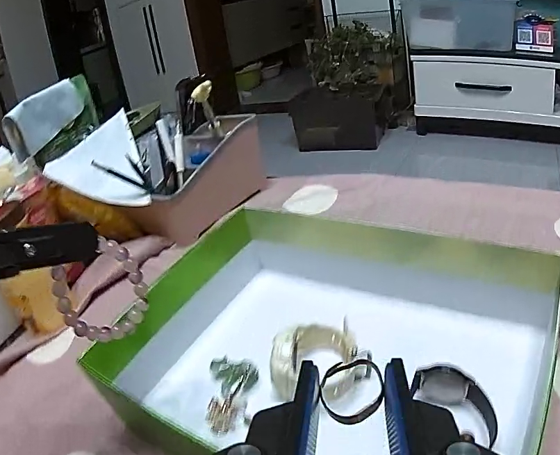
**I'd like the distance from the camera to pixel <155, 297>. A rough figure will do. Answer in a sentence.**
Seen from the camera, pixel <155, 297> lies at a depth of 12 in.

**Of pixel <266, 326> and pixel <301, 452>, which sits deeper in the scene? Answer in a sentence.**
Of the two, pixel <266, 326> and pixel <301, 452>, the farther is pixel <266, 326>.

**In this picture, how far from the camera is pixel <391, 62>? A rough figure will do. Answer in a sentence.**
The camera is separated from pixel <391, 62> by 71 in.

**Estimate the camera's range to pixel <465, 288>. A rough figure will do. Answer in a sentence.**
From the look of it, pixel <465, 288> is 12 in from the camera.

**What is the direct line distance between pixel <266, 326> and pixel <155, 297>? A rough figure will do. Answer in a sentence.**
Measured point to point, pixel <266, 326> and pixel <155, 297> are 4 in apart.

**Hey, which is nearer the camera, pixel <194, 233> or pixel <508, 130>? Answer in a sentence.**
Between pixel <508, 130> and pixel <194, 233>, the nearer to the camera turns out to be pixel <194, 233>.

